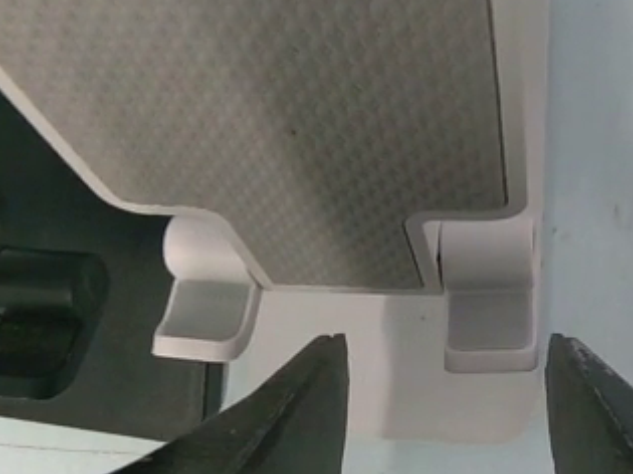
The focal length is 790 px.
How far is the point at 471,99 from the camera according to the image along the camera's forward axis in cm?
8.9

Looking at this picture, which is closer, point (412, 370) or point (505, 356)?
point (505, 356)

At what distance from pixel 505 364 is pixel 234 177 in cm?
5.3

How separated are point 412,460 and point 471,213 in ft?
0.296

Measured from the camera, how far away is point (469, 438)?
0.175 metres

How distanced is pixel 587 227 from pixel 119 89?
10.8 centimetres

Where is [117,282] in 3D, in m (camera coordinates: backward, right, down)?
(-0.191, -0.045, 0.011)

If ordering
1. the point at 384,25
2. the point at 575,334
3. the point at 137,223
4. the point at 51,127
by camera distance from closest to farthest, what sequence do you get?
the point at 384,25, the point at 51,127, the point at 575,334, the point at 137,223

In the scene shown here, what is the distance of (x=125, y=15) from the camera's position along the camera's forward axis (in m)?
0.088

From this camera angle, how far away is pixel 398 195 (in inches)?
4.23

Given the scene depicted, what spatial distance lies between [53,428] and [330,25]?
15.8 cm

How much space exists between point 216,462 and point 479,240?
0.187ft

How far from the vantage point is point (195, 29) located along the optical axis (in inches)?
3.44

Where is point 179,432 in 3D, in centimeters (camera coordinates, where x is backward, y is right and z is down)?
(-18.8, -3.1, 4.5)

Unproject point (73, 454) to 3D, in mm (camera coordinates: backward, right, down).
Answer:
(-207, -60, 55)

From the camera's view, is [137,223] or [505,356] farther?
[137,223]

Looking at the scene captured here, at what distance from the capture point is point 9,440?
0.213 m

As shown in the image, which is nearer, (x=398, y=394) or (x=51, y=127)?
(x=51, y=127)

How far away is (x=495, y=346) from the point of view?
0.410 ft

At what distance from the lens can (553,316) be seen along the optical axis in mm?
168

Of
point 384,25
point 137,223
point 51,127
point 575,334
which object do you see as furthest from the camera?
point 137,223

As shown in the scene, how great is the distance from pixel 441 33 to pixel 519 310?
60 mm

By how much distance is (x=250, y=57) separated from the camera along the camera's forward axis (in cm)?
9.0
